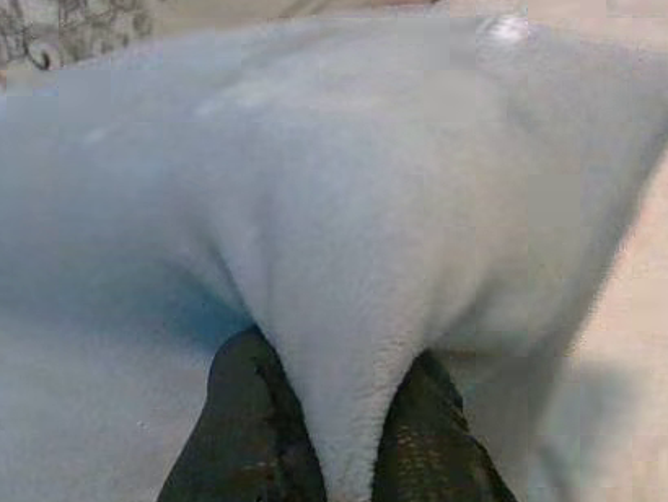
- Quick check: how far is the spot at pixel (217, 64) from the spot at pixel (109, 0)? Measure in meters. Format: JSON
- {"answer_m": 0.396}
- Check which of the spot at pixel (165, 323) and the spot at pixel (109, 0) is farther from the camera. Format: JSON
- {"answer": "spot at pixel (109, 0)"}
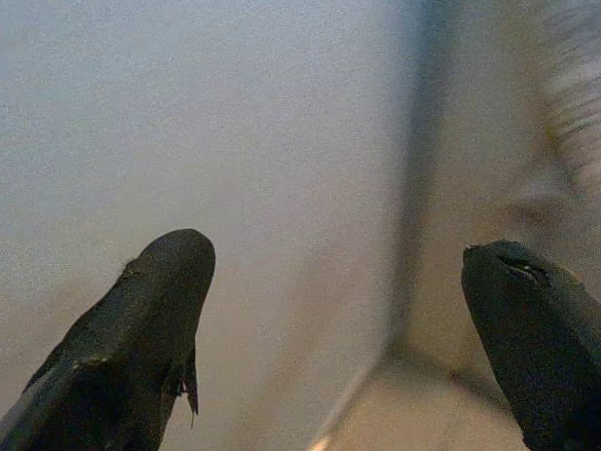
- Quick check: how far is the spot at pixel (174, 71) from the spot at pixel (142, 18)? Measure in meters. Format: JSON
- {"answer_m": 0.028}
- Check which of the spot at pixel (600, 139) and the spot at pixel (254, 21) is farther from the camera. Format: JSON
- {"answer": "spot at pixel (600, 139)"}
